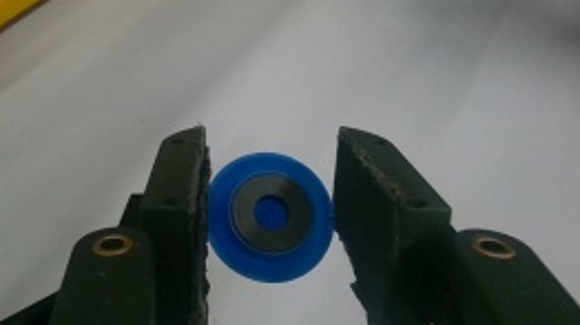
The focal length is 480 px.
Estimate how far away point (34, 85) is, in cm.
25.2
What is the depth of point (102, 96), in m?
0.254
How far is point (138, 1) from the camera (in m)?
0.301
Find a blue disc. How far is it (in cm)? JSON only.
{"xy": [271, 202], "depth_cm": 9.2}
